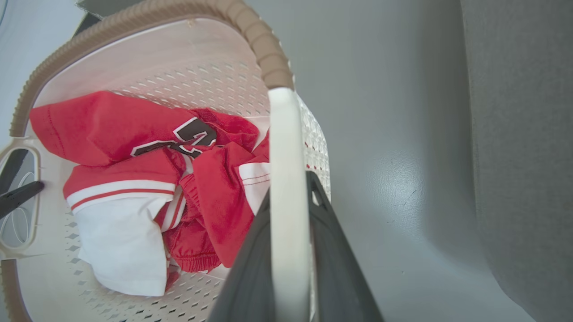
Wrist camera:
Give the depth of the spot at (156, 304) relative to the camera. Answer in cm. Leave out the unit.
20
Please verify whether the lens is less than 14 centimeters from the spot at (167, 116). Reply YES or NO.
NO
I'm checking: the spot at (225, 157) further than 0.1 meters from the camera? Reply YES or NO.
YES
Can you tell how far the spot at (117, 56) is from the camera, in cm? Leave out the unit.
14
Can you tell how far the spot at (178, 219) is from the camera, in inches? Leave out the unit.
8
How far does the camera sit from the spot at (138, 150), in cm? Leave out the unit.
19
